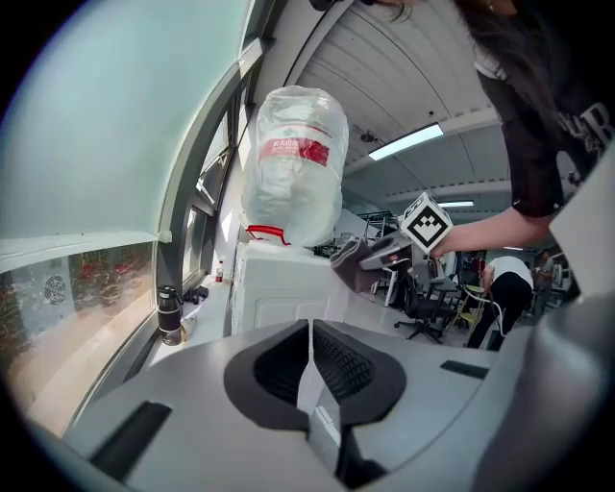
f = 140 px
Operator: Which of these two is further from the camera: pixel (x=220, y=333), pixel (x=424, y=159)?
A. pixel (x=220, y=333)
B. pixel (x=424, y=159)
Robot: B.
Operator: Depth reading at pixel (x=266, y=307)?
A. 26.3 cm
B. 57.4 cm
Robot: A.
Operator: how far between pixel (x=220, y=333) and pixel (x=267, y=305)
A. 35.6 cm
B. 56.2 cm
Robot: B.
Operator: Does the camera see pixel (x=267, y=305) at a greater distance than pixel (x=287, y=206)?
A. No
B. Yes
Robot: A.
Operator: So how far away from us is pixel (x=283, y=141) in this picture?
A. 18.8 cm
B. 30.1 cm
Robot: B.
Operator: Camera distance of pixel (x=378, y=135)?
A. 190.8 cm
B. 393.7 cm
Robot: A.
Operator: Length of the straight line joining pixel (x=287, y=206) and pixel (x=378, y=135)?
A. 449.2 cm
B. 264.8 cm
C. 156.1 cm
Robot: B.
